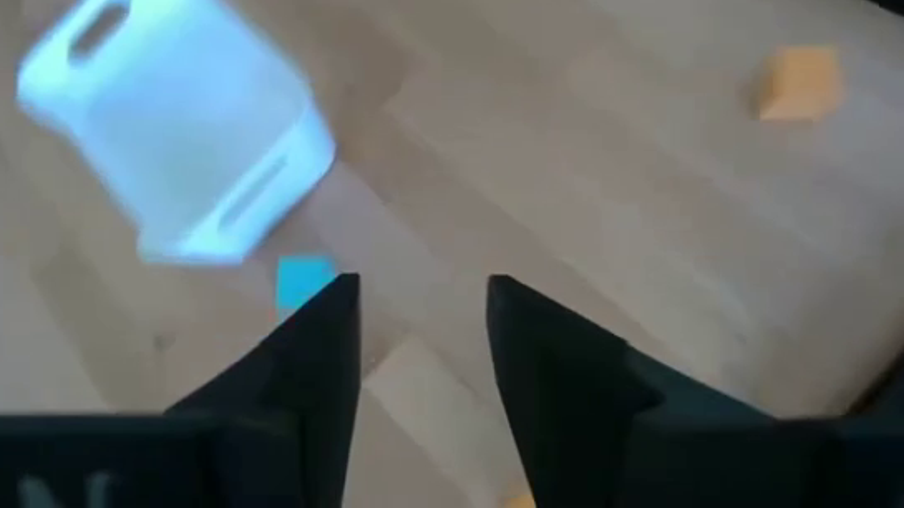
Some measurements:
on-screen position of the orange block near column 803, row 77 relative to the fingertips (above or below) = above
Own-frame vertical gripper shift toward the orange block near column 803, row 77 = up
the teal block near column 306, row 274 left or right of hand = left
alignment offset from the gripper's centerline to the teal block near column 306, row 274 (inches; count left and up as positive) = (2.3, -4.5)
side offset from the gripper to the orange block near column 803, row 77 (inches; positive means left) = -9.8
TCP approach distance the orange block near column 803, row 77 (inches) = 9.1
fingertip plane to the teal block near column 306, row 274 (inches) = 9.1
